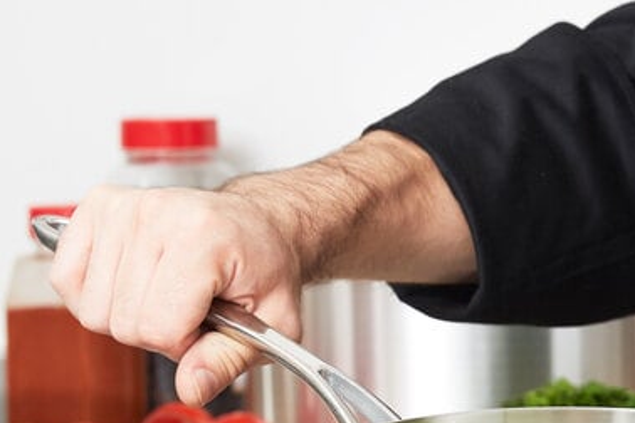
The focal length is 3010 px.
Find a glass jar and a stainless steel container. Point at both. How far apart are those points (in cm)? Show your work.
Glass jar: pixel (172, 168), depth ~ 233.3 cm
Stainless steel container: pixel (446, 361), depth ~ 215.6 cm
Gap across the image ~ 26.6 cm
Depth gap = 233.3 - 215.6 = 17.7 cm
Distance = sqrt(gap across the image**2 + depth gap**2) = sqrt(26.6**2 + 17.7**2) = 32.0 cm
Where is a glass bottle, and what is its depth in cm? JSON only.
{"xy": [62, 355], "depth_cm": 229.8}
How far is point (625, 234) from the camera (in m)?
1.717
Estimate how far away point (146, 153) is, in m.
2.329
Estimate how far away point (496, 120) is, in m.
1.675
